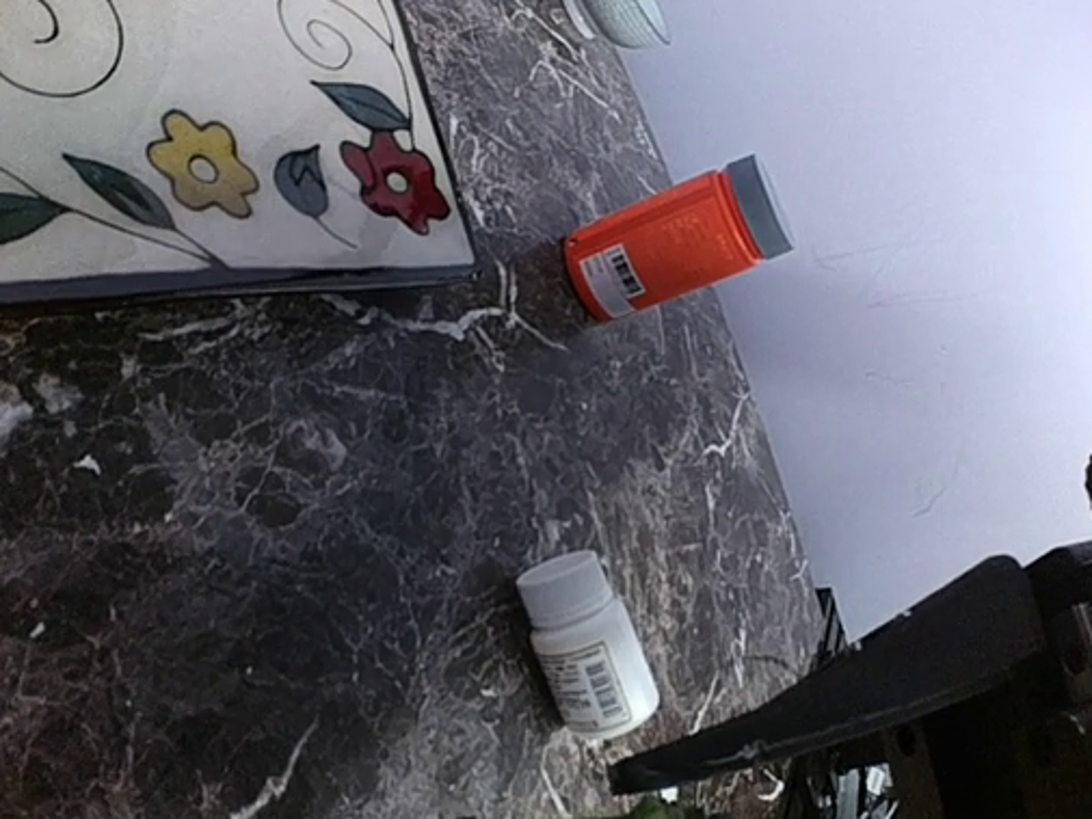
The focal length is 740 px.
Input: To push the floral tile at x=143, y=109 off the farther of the photo's left and right edges, which side of it do I poke, left or right?
Output: Left.
Input: If you moved straight from the lens to each object at the same pace, which trip, to the orange bottle at x=671, y=240 or the white pill bottle at x=591, y=642, would be quicker?
Output: The white pill bottle.
Input: In a photo editor, should I drag the floral tile at x=143, y=109 left or right to bring it horizontally closer to the orange bottle at x=671, y=240?
Output: Right.
Input: Which of the floral tile at x=143, y=109 or the orange bottle at x=671, y=240 could a straight wire from the camera reach only using the longer length?
Output: The orange bottle.
Input: In a re-render with exponential distance fog, which would show stronger contrast, the white pill bottle at x=591, y=642 or the floral tile at x=143, y=109?
Output: The floral tile.
